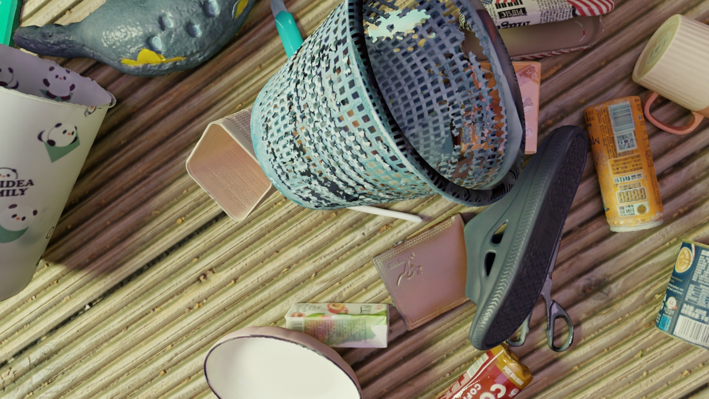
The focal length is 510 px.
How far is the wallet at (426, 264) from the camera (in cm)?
61.6
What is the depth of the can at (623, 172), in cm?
57.4
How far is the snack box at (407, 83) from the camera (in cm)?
59.1
